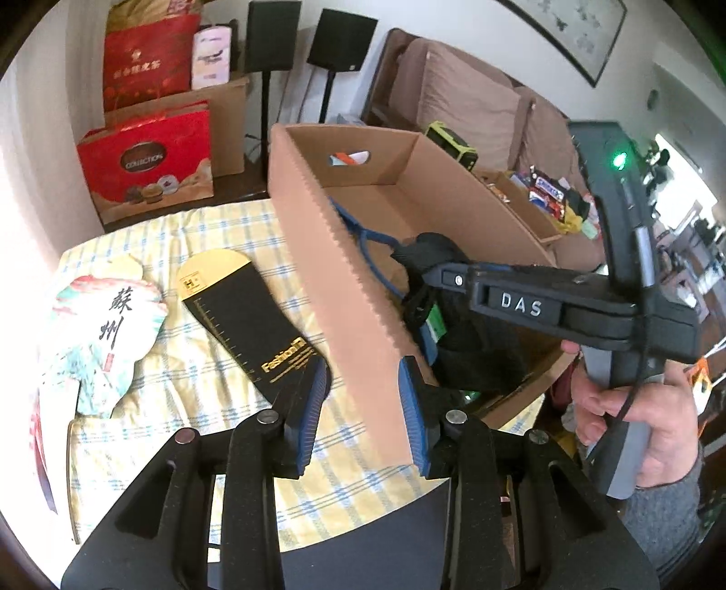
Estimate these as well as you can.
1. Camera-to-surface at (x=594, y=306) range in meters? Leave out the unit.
0.081
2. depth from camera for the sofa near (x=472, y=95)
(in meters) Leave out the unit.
0.771
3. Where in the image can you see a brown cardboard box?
(x=327, y=253)
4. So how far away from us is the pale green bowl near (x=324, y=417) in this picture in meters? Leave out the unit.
not found
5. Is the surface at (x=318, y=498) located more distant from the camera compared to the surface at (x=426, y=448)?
yes
